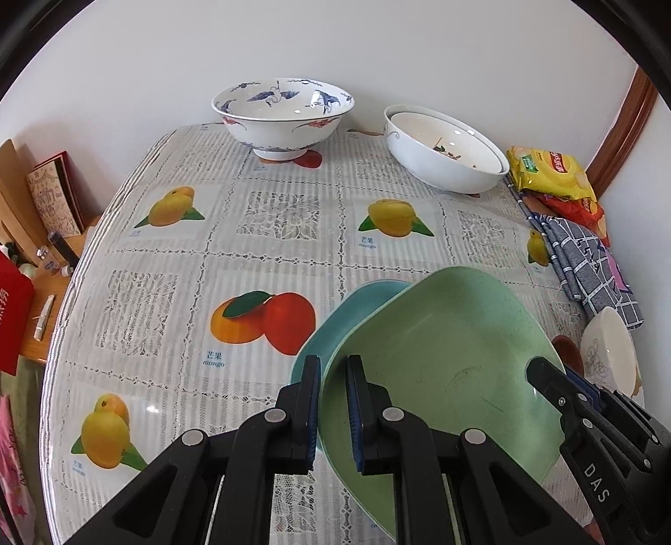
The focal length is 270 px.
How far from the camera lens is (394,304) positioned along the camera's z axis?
12.8cm

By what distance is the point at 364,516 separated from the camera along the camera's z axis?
0.125 meters

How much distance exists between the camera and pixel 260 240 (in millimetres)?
244

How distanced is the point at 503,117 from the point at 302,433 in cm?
58.5

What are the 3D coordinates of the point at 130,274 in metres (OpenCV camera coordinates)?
(-0.196, -0.003, 0.202)

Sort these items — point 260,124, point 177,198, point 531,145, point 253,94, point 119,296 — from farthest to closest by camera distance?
point 531,145 > point 253,94 > point 177,198 > point 260,124 > point 119,296

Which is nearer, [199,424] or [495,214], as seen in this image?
[199,424]

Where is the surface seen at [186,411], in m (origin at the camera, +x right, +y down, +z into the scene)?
(-0.107, 0.096, 0.151)

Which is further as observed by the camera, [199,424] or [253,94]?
[253,94]

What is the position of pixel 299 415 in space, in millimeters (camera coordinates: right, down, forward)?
(-12, 45, 76)

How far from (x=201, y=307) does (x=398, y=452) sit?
0.616 ft

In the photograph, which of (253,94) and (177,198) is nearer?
(177,198)

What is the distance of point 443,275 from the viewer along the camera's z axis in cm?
14.2

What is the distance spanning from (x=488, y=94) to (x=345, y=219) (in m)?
0.397

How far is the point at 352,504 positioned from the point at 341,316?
5.27 inches

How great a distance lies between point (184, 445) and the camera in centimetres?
5.6

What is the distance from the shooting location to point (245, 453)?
0.056m

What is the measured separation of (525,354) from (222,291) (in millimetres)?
234

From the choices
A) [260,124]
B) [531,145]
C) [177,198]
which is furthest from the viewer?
[531,145]

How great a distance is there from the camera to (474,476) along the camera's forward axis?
4.7cm

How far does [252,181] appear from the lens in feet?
0.964

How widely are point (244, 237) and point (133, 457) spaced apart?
21.8cm

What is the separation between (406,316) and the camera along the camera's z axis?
0.452 feet
